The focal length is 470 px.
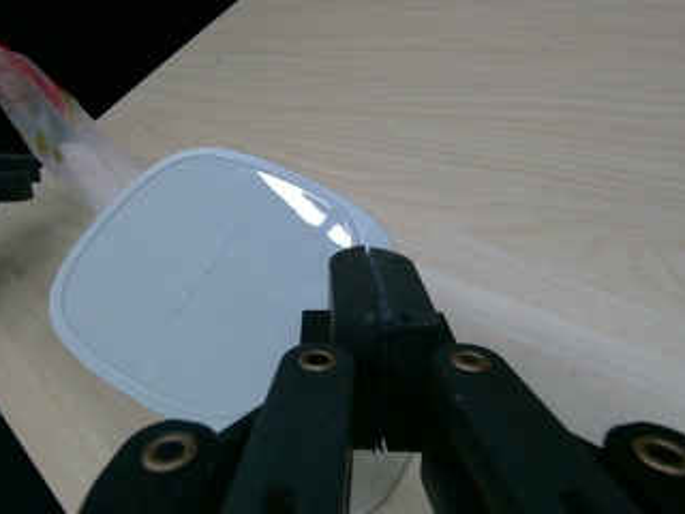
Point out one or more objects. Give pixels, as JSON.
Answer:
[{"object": "rounded-square lid", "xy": [185, 285]}]

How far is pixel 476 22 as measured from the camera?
1.321ft

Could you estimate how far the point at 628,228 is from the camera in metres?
0.235

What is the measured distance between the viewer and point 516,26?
0.378m

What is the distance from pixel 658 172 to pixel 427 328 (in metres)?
0.237

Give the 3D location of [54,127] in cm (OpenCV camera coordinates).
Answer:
(-13.9, -6.3, 21.9)

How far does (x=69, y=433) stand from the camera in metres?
0.267

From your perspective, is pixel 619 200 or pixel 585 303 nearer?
pixel 585 303

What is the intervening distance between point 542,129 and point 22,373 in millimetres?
384

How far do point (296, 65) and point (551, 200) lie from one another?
1.002ft

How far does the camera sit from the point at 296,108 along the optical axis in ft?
1.354

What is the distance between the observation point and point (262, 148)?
0.388 m

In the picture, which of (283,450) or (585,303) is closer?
(283,450)

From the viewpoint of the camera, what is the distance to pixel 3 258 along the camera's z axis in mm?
422

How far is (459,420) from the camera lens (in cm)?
6.2

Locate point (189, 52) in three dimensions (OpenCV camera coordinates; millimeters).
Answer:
(-196, -262, 587)

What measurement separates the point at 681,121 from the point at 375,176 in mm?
178

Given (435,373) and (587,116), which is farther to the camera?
(587,116)
